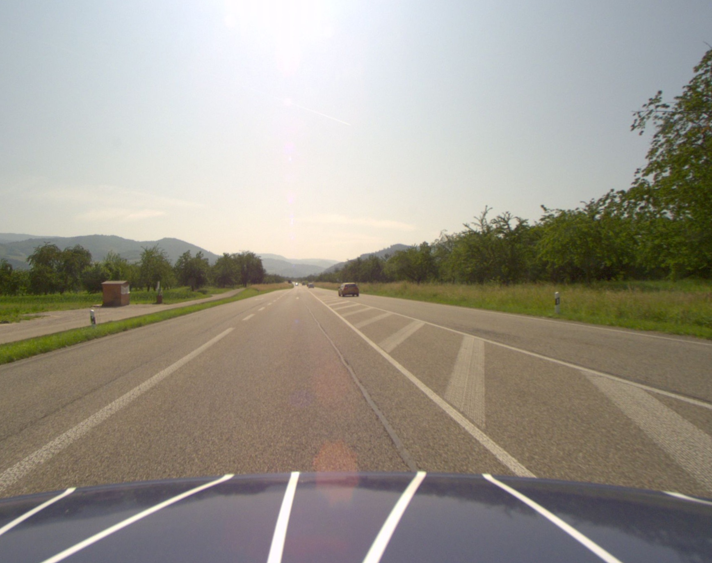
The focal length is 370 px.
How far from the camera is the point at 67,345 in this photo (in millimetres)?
9279

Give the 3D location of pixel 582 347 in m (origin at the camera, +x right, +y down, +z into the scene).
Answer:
(4.98, 1.50, 9.45)

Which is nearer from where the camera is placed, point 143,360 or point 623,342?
point 143,360

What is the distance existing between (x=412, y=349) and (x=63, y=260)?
79972mm

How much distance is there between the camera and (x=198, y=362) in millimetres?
7764

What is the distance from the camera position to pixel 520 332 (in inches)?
472

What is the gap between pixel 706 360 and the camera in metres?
8.23

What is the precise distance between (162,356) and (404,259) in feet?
177

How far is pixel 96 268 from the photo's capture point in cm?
6284

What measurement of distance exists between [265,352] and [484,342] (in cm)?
555

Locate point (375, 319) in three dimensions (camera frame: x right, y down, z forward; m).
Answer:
(0.64, 1.58, 15.73)

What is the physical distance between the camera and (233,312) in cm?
2135

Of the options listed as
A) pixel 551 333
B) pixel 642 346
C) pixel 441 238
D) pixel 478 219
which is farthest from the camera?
pixel 441 238

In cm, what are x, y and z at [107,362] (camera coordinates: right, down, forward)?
(-569, 185, 766)

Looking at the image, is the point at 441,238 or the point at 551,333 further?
the point at 441,238

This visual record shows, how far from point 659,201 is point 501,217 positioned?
1603 cm

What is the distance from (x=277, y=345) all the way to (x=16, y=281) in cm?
7702

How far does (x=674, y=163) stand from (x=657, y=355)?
36.0 ft

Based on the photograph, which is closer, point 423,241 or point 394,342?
point 394,342

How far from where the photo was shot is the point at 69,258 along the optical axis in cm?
6405

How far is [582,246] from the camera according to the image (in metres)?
26.7

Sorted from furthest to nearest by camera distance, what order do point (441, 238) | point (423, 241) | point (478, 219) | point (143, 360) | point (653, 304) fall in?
point (423, 241) → point (441, 238) → point (478, 219) → point (653, 304) → point (143, 360)

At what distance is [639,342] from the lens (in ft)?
33.7
